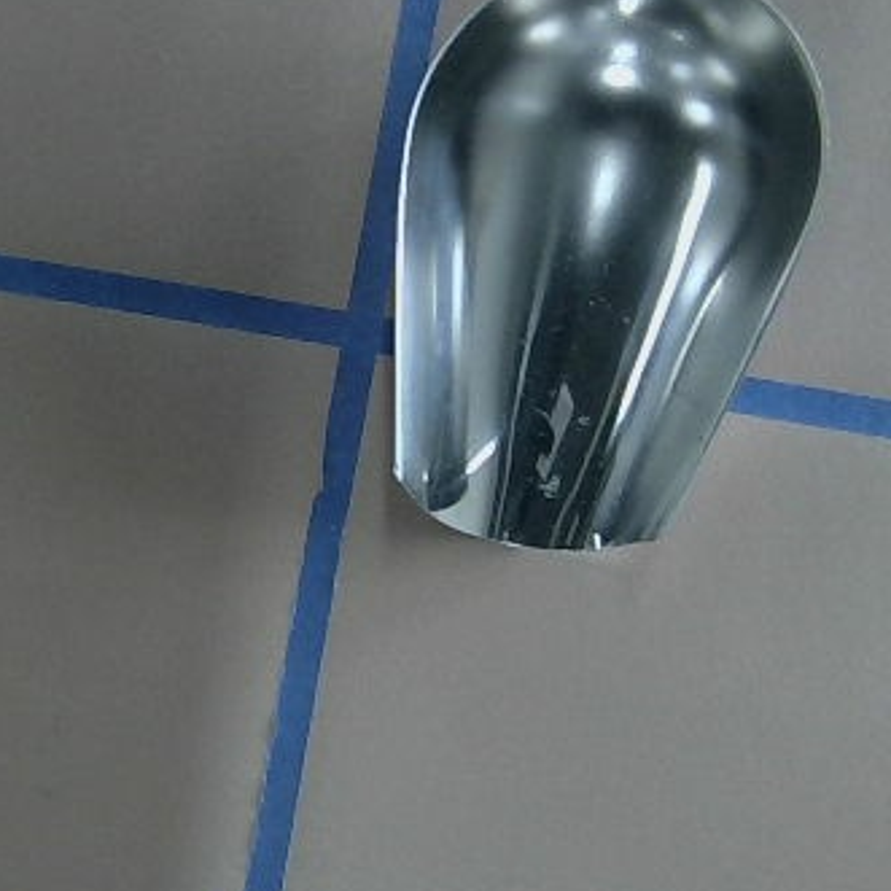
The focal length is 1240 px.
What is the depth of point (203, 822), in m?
0.339
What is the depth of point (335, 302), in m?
0.338
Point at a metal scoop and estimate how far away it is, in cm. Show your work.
Location: (615, 165)
Endpoints: (414, 121), (815, 188)
Size in pixels = √((815 − 414)² + (188 − 121)²) = 407 px
True size ≈ 9.4 cm
Depth = focal length × true size ÷ size in pixels = 1240 × 9.4 ÷ 407 = 28.6 cm
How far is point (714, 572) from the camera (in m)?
0.331
